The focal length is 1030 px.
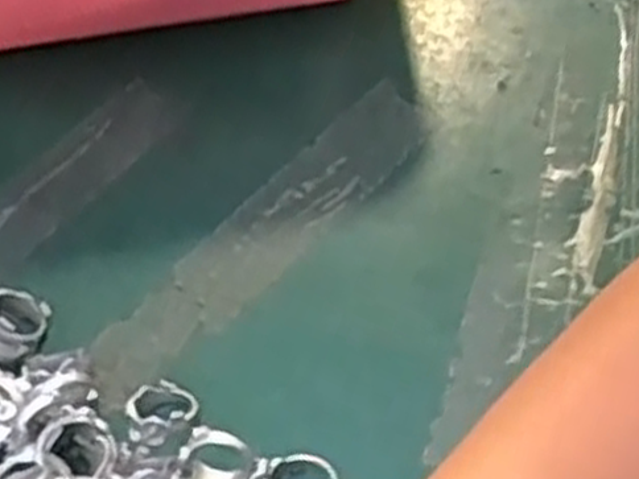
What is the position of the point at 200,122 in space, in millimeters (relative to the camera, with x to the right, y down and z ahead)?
(-57, -56, 491)

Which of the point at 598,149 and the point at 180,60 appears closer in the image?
the point at 598,149

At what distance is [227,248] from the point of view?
437 mm

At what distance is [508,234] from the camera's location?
1.387 feet

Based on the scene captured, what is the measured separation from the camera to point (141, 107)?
50.0cm

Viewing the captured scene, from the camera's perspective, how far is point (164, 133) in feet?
1.60

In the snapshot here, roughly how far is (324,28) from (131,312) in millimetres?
194

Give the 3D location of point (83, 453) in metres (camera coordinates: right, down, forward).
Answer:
(-0.083, 0.075, 0.378)

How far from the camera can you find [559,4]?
0.52 meters

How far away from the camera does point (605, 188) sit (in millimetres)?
431

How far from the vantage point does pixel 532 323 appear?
39.1 centimetres

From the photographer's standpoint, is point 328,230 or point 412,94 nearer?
point 328,230

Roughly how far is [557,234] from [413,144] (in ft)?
0.26

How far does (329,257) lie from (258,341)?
0.05 metres

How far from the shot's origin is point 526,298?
1.309 feet

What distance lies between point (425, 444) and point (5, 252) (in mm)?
205

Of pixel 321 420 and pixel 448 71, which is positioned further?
pixel 448 71

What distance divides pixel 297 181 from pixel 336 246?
44 millimetres

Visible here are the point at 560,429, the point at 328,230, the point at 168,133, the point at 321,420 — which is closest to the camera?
the point at 560,429

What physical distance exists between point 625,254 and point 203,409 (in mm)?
174

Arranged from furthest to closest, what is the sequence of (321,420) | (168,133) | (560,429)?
(168,133) → (321,420) → (560,429)

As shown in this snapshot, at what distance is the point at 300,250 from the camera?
432 mm

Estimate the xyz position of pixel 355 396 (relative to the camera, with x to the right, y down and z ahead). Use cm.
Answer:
(1.3, 5.6, 38.1)
